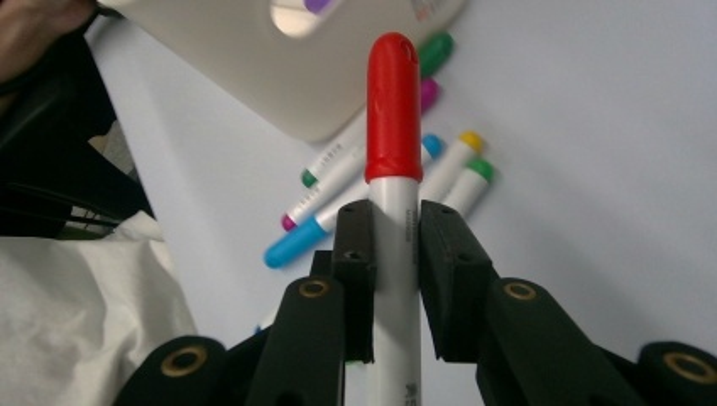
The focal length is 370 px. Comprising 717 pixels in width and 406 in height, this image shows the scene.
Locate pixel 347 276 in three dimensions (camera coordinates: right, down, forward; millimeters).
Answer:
(-2, 15, 74)

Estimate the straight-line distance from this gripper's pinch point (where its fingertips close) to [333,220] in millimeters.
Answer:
124

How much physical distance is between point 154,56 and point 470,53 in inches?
13.83

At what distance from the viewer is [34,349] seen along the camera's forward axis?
326 millimetres

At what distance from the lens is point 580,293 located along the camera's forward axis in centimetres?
17.5

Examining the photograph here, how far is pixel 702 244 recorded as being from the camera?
0.529 feet

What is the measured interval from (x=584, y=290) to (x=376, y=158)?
13.9 centimetres

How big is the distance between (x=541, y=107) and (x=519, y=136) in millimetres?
21

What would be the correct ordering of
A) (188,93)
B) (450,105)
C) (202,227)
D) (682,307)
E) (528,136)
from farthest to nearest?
(188,93), (202,227), (450,105), (528,136), (682,307)

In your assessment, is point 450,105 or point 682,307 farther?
point 450,105

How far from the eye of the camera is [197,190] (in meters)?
0.312

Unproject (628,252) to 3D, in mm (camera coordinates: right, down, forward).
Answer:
(127, 24, 172)

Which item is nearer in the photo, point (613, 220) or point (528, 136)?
point (613, 220)

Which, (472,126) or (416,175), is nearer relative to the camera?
(416,175)

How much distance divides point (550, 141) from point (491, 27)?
3.54 inches

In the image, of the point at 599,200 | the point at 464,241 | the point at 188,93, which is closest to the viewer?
the point at 464,241

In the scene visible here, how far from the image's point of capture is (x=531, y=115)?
210 mm

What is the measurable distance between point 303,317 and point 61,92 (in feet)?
1.669

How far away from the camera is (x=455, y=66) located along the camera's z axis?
0.241 metres

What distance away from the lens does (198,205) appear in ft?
1.005

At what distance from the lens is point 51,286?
1.179 feet

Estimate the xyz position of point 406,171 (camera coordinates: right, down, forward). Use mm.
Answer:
(13, -8, 95)

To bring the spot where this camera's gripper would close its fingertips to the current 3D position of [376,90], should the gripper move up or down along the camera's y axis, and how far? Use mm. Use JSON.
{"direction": "up", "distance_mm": 39}

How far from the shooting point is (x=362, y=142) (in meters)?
0.239

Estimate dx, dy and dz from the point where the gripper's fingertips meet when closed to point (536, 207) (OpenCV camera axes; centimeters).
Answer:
(8.6, -0.4, 8.2)

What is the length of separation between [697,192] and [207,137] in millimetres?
336

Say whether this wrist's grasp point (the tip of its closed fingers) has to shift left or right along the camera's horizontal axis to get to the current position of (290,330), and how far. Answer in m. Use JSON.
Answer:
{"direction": "left", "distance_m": 0.020}
